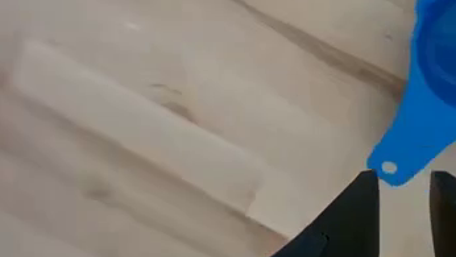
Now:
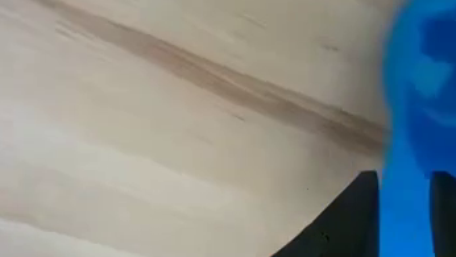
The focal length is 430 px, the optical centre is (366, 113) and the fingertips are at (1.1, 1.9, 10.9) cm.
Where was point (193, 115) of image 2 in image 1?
[312, 75]
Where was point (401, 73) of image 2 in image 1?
[419, 49]
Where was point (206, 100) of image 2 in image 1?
[320, 67]
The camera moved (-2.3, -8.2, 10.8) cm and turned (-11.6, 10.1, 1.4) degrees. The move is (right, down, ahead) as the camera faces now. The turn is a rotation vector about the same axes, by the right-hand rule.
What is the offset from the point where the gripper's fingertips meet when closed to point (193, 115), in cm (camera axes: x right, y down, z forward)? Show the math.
In image 1: (312, 75)
Lens distortion: small
Corrected for the turn = (312, 75) rotated by (11.6, -10.1, -1.4) degrees = (226, -17)
Shift in y = -17 − 115 = -132 px
Pixels from centre = -17 − 113 = -130 px
Depth = (focal length × move down − pixels from centre × move ahead) / shift = (430 × (-8.2) − (-130) × 10.8) / (-132) = (-3526 − (-1404)) / (-132) = -2122 / (-132) = 16.1 cm
Right of the camera = (x − centre x) × depth / focal length = (193 − 366) × 16.1 / 430 = -6.5 cm
Down from the camera = (y − centre y) × depth / focal length = (115 − 113) × 16.1 / 430 = 0.1 cm
From the fingertips = (right, down, depth) − fingertips = (-6.5, 0.1, 16.1) − (1.1, 1.9, 10.9) = (-7.6, -1.8, 5.2) cm
Between the fingers? no
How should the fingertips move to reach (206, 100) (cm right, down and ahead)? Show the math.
In image 1: (320, 67)
Lens distortion: small
Corrected for the turn = (320, 67) rotated by (11.6, -10.1, -1.4) degrees = (235, -26)
Shift in y = -26 − 100 = -126 px
Pixels from centre = -26 − 113 = -139 px
Depth = (focal length × move down − pixels from centre × move ahead) / shift = (430 × (-8.2) − (-139) × 10.8) / (-126) = (-3526 − (-1501.2)) / (-126) = -2024.8 / (-126) = 16.1 cm
Right of the camera = (x − centre x) × depth / focal length = (206 − 366) × 16.1 / 430 = -6.0 cm
Down from the camera = (y − centre y) × depth / focal length = (100 − 113) × 16.1 / 430 = -0.5 cm
From the fingertips = (right, down, depth) − fingertips = (-6.0, -0.5, 16.1) − (1.1, 1.9, 10.9) = (-7.1, -2.4, 5.2) cm
Between the fingers? no
